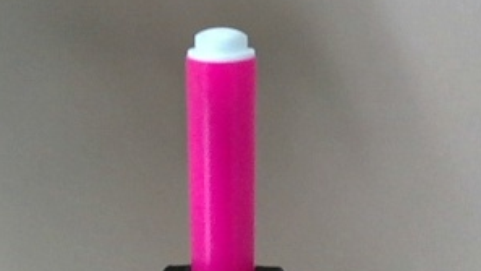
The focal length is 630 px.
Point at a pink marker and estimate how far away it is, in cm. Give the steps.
Location: (222, 206)
Endpoints: (190, 238), (255, 238)
Size in pixels = 255 - 190 = 65 px
Actual size ~ 1.5 cm
Distance = focal length * actual size / size in pixels = 630 * 1.5 / 65 = 14.5 cm
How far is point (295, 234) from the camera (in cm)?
36.5
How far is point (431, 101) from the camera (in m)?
0.33
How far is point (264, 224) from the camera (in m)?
0.37
